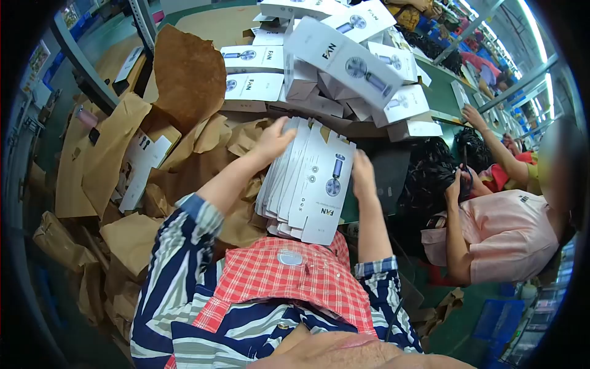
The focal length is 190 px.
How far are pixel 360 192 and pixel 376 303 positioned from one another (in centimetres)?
24.5

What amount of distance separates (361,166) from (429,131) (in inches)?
14.14

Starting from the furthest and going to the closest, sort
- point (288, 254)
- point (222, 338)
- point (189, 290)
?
point (288, 254)
point (189, 290)
point (222, 338)

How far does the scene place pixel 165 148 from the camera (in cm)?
40.0

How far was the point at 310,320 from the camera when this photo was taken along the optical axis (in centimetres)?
19.5

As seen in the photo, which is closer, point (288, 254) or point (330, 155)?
point (288, 254)

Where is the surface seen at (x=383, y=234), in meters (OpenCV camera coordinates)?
(0.195, 0.114, 0.377)

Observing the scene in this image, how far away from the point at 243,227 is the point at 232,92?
36.4 cm

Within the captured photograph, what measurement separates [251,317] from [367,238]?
0.303 meters

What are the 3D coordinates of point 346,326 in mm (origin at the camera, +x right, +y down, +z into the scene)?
(64, 180, 183)

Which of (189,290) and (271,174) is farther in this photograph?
(271,174)

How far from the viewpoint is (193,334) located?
0.381ft

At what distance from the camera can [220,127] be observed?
1.150 ft

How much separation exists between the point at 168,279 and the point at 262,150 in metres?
0.257

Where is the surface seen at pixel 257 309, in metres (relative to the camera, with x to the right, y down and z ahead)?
(-0.046, 0.151, 0.189)

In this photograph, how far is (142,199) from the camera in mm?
430

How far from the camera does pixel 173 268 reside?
0.642 ft

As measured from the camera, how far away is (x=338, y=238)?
1.811 ft

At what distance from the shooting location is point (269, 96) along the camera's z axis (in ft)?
1.452

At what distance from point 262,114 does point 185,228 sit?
13.83 inches

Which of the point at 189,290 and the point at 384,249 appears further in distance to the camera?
the point at 384,249

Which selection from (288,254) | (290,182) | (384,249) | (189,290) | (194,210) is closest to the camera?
(189,290)

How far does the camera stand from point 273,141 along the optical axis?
0.344 m
